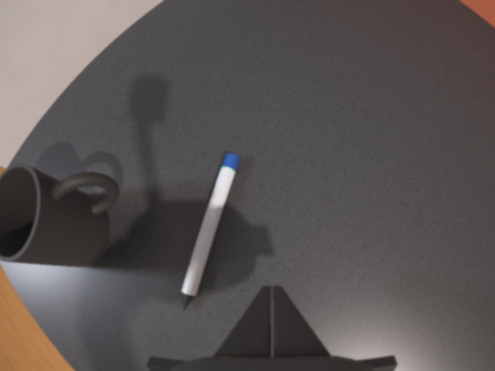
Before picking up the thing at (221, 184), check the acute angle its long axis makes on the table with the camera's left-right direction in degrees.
73
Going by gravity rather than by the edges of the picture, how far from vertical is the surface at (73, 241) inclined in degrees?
0
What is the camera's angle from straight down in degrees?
17
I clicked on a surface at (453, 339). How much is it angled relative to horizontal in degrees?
0
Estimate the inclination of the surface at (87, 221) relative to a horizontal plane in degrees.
90
